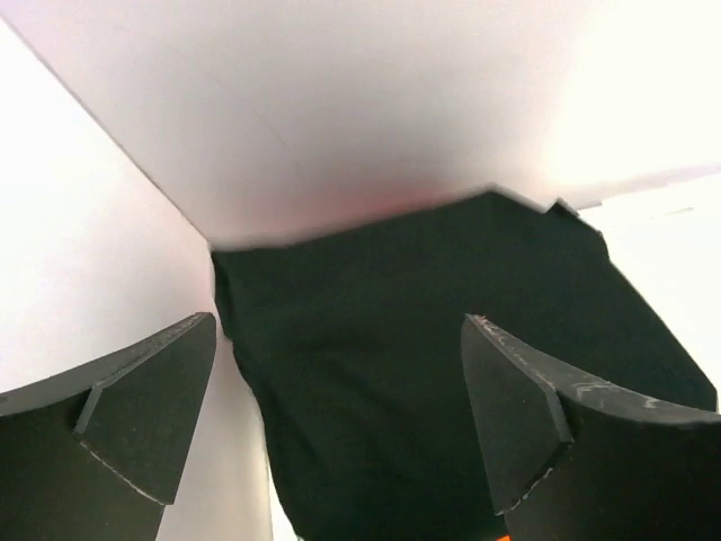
Figure out the distance from the fingertips to the cloth seen at (341, 321). (in cm) Reply in plain English.
Answer: Looks like 13.4 centimeters.
